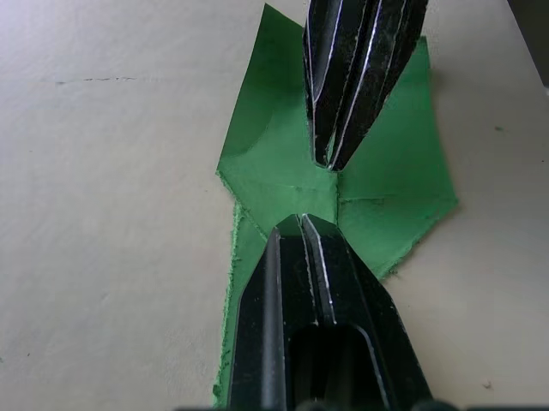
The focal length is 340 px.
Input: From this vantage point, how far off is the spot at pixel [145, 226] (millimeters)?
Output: 105
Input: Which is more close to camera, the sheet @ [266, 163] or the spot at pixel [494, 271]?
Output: spot at pixel [494, 271]
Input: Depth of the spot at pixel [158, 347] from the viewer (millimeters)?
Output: 88
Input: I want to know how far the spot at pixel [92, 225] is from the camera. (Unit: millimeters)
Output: 106
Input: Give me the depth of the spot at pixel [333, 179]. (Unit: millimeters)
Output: 114
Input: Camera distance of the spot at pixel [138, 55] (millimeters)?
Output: 148
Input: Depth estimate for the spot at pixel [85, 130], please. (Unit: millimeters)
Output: 127
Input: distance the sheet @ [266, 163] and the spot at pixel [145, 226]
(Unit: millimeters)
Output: 44
